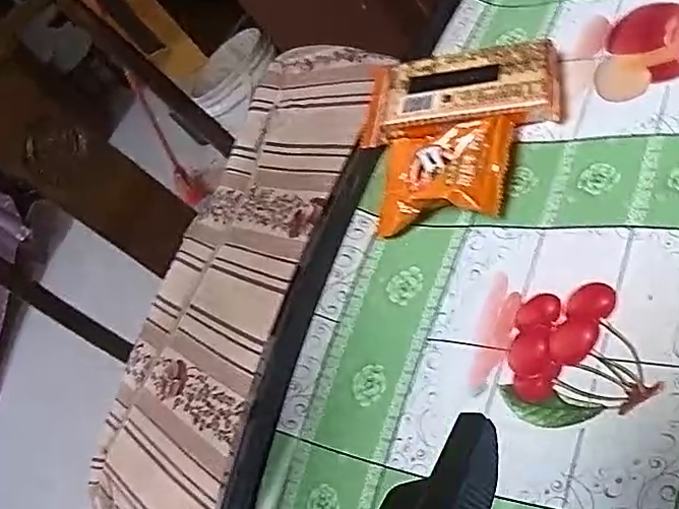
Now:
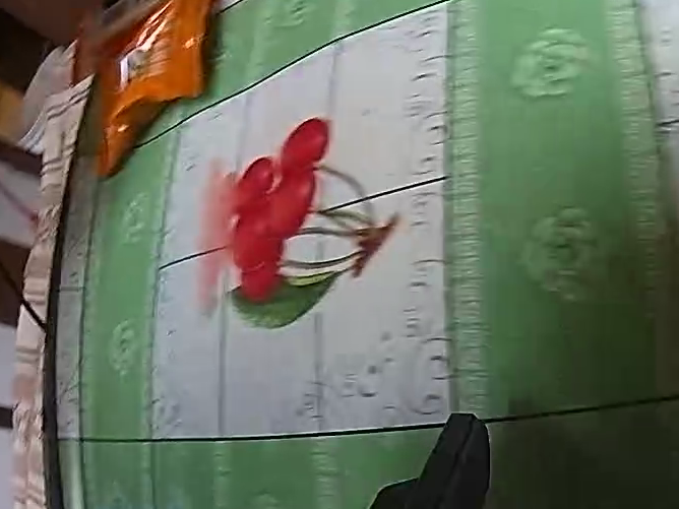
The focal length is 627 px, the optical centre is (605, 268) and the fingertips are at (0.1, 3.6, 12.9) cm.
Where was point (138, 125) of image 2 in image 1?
[425, 211]
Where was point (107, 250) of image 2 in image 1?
[369, 299]
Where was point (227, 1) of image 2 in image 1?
[524, 136]
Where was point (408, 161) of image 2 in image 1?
[676, 347]
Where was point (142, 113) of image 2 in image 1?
[434, 205]
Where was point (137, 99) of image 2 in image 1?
[439, 196]
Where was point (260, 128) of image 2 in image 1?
[550, 268]
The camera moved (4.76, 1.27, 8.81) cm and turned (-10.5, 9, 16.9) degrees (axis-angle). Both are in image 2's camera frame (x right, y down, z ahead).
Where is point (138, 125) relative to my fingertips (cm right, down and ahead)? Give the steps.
Same point in image 1: (425, 211)
Lens distortion: too large to triangulate
Estimated depth ≈ 22.0 cm
Right of the camera ≈ -21.1 cm
Down from the camera ≈ -6.5 cm
From the fingertips = (right, down, depth) − fingertips = (-21.1, -6.5, 22.0) − (0.1, 3.6, 12.9) = (-21.2, -10.1, 9.1) cm
Between the fingers? no
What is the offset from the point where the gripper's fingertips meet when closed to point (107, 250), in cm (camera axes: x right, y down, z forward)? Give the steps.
Same point in image 1: (369, 299)
Lens distortion: too large to triangulate
Estimated depth ≈ 21.7 cm
Right of the camera ≈ -22.6 cm
Down from the camera ≈ -0.8 cm
From the fingertips = (right, down, depth) − fingertips = (-22.6, -0.8, 21.7) − (0.1, 3.6, 12.9) = (-22.7, -4.4, 8.8) cm
Between the fingers? no
